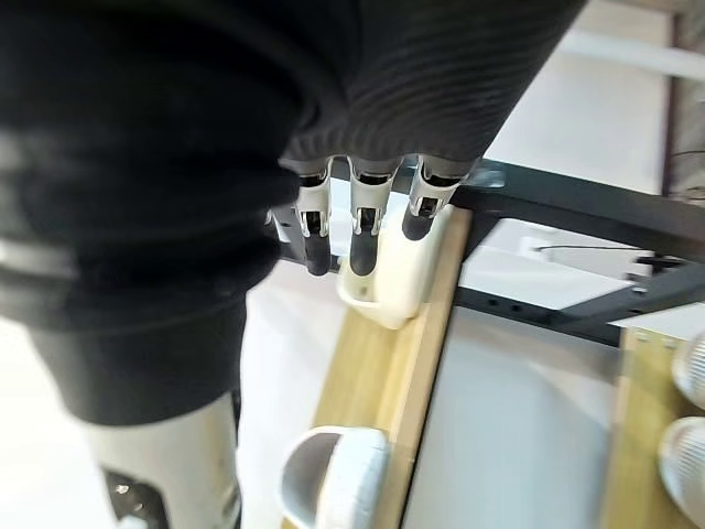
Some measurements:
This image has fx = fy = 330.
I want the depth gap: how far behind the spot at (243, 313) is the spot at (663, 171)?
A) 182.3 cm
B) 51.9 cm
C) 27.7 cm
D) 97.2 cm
D
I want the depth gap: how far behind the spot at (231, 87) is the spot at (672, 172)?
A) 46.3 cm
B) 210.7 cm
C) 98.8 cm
C
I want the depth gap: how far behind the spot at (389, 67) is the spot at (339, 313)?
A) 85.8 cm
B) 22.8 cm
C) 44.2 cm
C
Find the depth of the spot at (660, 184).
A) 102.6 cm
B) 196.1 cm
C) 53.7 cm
A
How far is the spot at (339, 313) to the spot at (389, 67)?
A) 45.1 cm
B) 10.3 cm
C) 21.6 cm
A
